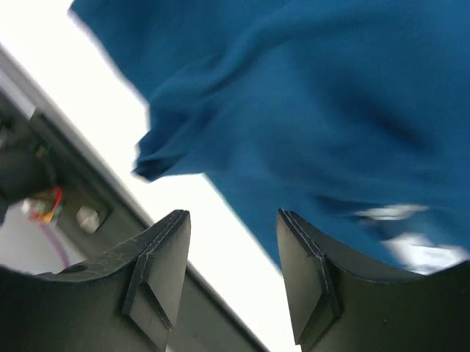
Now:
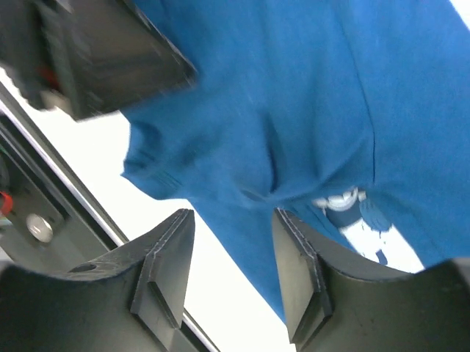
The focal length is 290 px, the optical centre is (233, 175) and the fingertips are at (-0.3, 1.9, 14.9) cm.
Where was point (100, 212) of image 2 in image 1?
[139, 207]
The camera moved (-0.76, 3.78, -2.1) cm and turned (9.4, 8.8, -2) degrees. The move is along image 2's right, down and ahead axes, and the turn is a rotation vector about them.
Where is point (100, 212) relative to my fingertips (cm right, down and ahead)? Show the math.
Match in image 1: (139, 207)
Lens distortion: small
Corrected for the turn = (139, 207) rotated by (-9.4, -8.8, 2) degrees = (80, 256)
Disparity in y = 256 - 212 = 44 px
Pixels from centre = 256 - 175 = 81 px
Depth = (focal length × move down - pixels from centre × move ahead) / disparity = (290 × 3.78 - 81 × (-2.1)) / 44 = (1096.2 - (-170.1)) / 44 = 1266.3 / 44 = 28.8 cm
Right of the camera ≈ -13.4 cm
Down from the camera ≈ 3.8 cm
Offset = (right, down, depth) - fingertips = (-13.4, 3.8, 28.8) - (-0.3, 1.9, 14.9) = (-13.1, 1.9, 13.9) cm
Between the fingers? no
